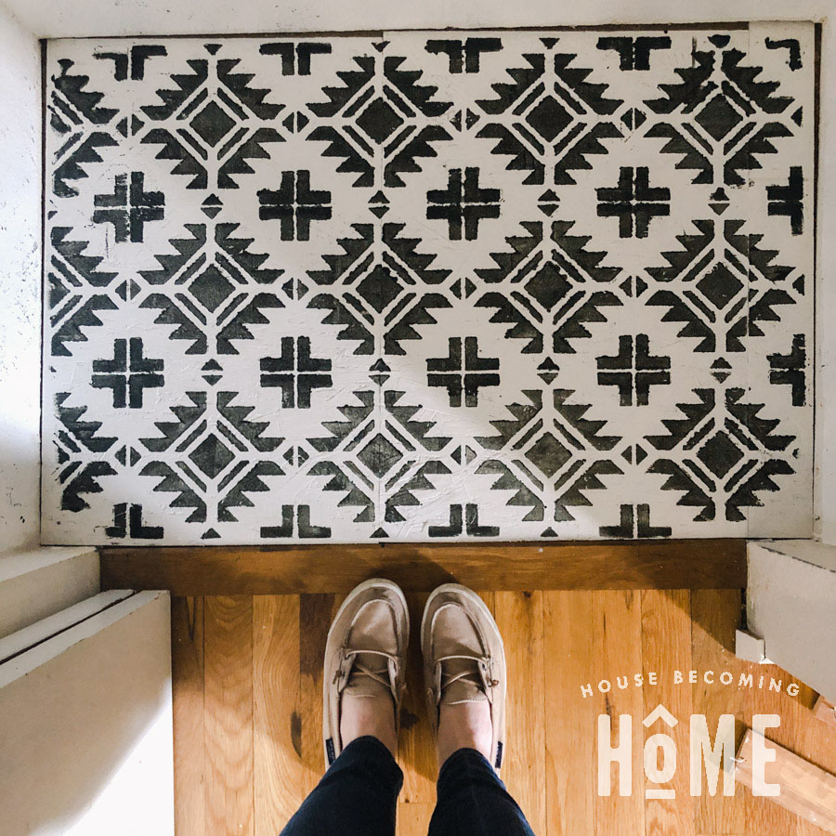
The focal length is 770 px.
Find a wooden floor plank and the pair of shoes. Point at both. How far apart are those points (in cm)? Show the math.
Wooden floor plank: at (430, 568), depth ~ 98.1 cm
Pair of shoes: at (441, 648), depth ~ 95.3 cm
Offset in the image plane ~ 9.6 cm
Depth offset = 98.1 - 95.3 = 2.8 cm
Total distance = sqrt(offset in the image plane**2 + depth offset**2) = sqrt(9.6**2 + 2.8**2) = 10.0 cm
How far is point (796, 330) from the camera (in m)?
0.974
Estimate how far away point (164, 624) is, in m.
0.963
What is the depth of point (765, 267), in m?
0.973
